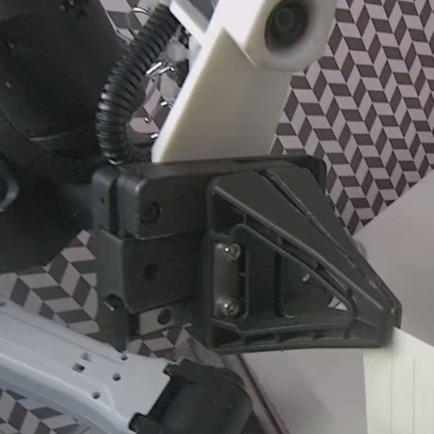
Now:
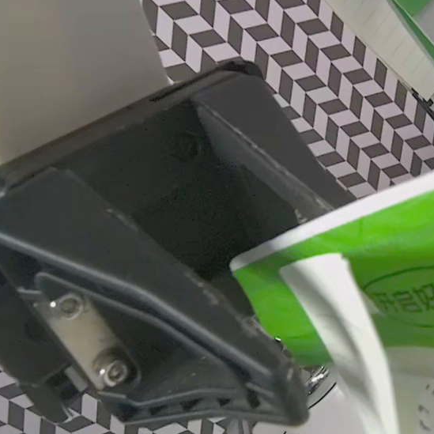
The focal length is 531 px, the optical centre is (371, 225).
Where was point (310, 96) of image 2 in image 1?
[349, 58]
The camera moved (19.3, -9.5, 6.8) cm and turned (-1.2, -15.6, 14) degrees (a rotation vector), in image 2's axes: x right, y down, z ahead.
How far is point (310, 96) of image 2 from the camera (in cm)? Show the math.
Same point in image 1: (349, 58)
Lens distortion: small, but non-square pixels can throw off triangulation
Estimated depth ≈ 66.6 cm
